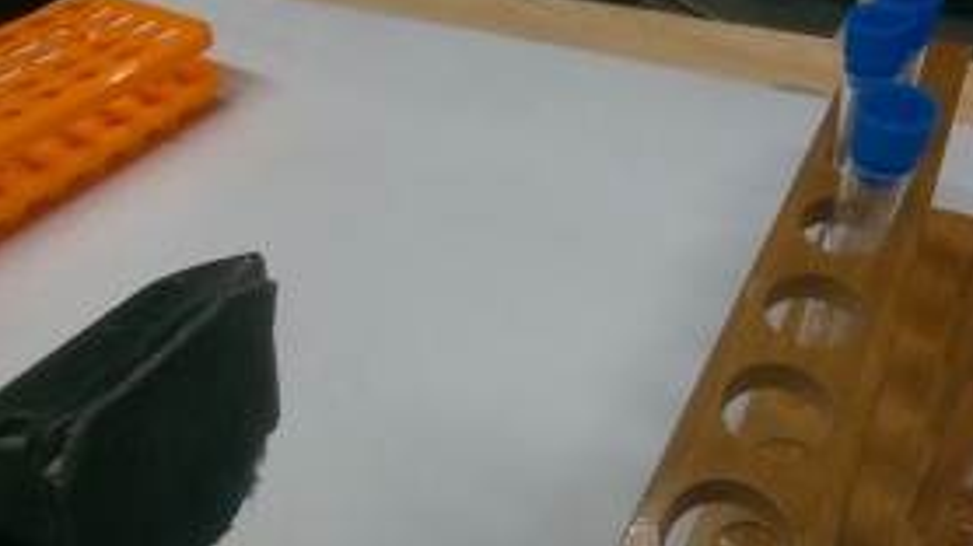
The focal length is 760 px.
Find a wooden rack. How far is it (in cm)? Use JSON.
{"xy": [817, 519], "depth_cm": 13.5}
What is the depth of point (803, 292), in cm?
18.2
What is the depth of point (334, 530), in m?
0.235
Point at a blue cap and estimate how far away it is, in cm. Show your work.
Pixel: (894, 124)
Endpoints: (886, 177), (899, 84)
Size in the image = sqrt((899 - 886)^2 + (177 - 84)^2) = 94 px
Real size ≈ 2.0 cm
Depth = focal length * real size / size in the image = 760 * 2.0 / 94 = 16.2 cm
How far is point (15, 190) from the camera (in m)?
0.361
